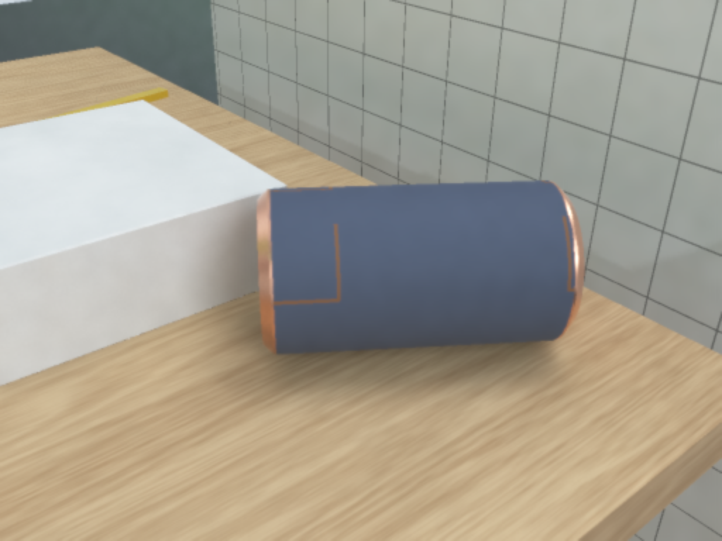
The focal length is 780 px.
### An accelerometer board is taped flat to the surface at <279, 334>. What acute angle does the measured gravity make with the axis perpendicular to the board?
74°

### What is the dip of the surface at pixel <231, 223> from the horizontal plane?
90°

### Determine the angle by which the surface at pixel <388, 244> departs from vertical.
45°

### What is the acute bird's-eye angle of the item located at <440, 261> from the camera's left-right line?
6°

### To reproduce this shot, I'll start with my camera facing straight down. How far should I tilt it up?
60°

